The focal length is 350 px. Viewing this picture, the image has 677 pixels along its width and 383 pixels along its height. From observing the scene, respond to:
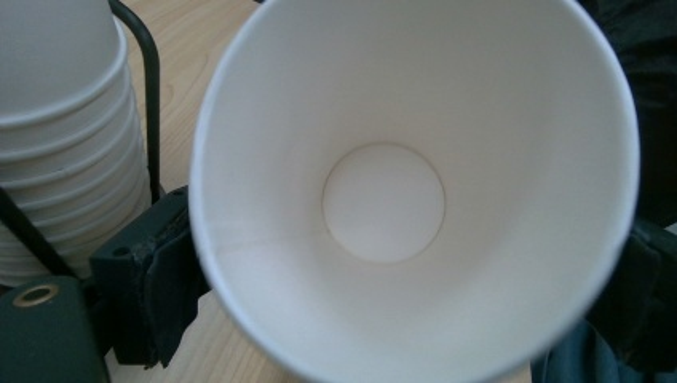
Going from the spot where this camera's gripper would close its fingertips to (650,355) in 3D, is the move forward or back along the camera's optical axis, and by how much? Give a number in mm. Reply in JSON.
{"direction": "back", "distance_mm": 47}

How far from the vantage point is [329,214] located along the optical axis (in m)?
0.140

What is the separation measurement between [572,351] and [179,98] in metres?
0.378

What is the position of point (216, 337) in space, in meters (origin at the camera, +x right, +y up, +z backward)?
(-0.068, -0.083, -0.195)

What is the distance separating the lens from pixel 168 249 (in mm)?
70

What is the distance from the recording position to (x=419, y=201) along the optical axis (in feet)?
0.433

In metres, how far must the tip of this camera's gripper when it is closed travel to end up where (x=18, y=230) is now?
0.130

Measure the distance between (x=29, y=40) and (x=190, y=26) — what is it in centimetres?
32.3

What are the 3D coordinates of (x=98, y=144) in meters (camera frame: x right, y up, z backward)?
(-0.093, 0.018, -0.133)

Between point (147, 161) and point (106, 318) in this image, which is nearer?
point (106, 318)

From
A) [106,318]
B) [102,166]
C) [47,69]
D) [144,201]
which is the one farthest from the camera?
[144,201]

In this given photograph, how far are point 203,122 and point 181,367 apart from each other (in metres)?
0.164

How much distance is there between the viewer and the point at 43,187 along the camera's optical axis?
0.410ft

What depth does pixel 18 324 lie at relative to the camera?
0.175 ft

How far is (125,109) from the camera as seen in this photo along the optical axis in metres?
0.143

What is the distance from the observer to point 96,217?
155 millimetres

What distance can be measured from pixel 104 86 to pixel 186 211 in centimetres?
7.9

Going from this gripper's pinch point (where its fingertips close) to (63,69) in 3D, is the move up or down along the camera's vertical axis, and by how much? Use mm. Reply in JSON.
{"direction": "up", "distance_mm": 45}

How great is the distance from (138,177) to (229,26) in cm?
29.6

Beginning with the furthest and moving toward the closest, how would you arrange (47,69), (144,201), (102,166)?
(144,201) → (102,166) → (47,69)

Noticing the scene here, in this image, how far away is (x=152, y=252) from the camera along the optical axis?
0.066 metres

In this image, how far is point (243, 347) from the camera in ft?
0.645

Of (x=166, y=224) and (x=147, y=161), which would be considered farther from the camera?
(x=147, y=161)

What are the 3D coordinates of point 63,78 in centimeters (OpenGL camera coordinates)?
(-8.8, 3.6, -11.0)

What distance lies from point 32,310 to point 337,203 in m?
0.099

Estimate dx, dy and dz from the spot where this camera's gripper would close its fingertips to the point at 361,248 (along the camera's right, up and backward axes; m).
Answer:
(-0.001, -0.016, -0.024)
